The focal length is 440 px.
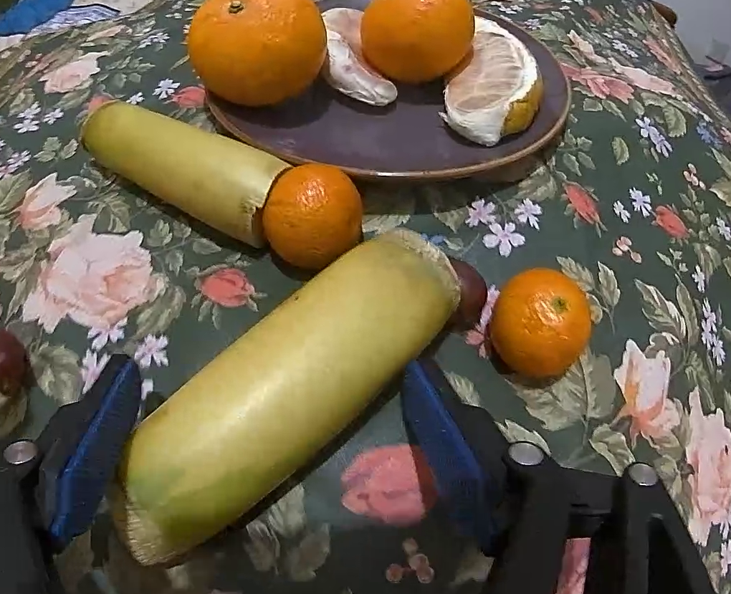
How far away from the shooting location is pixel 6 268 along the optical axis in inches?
5.67

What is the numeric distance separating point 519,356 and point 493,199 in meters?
0.072

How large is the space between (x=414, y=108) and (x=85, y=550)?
8.96 inches

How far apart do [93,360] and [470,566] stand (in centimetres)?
13.4

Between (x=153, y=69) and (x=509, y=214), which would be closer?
(x=509, y=214)

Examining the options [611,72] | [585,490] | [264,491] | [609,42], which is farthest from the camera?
[609,42]

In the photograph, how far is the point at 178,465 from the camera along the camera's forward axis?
0.090 metres

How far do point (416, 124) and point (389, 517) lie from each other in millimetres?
167

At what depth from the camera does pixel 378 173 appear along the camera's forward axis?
0.160 meters

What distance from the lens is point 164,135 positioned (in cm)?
15.7

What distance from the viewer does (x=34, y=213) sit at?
6.32 inches

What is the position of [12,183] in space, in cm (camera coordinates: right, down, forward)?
(-17.6, -5.5, 16.7)

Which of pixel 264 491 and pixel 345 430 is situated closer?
pixel 264 491

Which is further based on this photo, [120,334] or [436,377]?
[120,334]

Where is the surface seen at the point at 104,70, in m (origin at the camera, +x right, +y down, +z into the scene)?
(-0.161, -0.145, 0.220)

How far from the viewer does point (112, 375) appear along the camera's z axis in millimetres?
92

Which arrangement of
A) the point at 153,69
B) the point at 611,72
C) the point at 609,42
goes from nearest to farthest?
the point at 153,69, the point at 611,72, the point at 609,42

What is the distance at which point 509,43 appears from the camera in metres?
0.200

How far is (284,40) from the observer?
164mm

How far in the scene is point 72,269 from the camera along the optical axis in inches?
5.83

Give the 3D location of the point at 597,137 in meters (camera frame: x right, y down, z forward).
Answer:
(0.124, -0.076, 0.197)

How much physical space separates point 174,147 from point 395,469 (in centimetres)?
14.0

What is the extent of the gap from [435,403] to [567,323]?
2.06 inches
